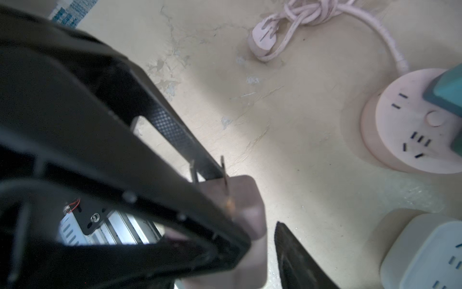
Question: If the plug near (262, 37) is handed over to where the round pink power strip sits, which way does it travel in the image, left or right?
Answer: right

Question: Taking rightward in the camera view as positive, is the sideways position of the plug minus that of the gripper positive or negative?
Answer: positive

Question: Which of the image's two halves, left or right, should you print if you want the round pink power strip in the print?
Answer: right

